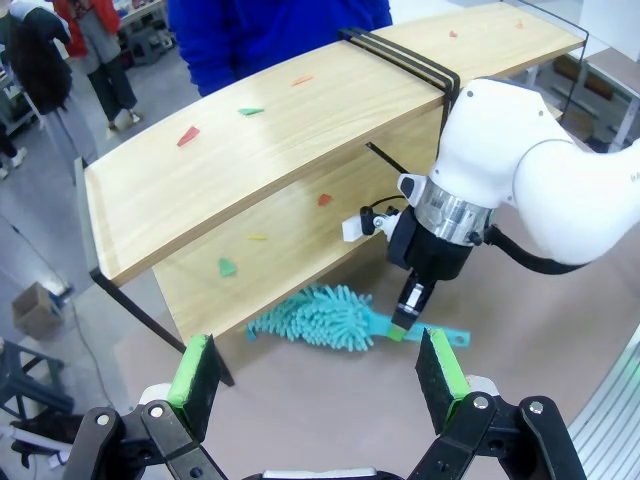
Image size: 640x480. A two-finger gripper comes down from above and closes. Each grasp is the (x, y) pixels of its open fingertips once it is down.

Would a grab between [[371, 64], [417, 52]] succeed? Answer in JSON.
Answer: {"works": true}

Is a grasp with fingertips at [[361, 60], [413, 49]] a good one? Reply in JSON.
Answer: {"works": true}

